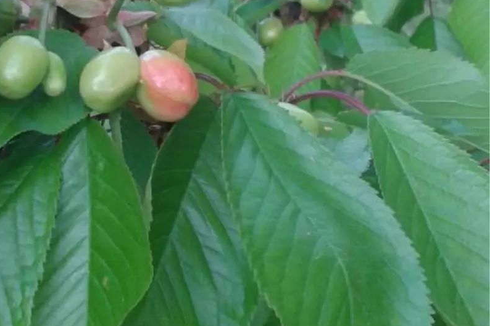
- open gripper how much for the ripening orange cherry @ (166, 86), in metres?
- 0.015 metres
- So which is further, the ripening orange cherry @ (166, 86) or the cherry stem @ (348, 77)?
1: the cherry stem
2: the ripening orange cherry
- 1
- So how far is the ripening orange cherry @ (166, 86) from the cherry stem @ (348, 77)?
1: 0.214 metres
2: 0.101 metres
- 2
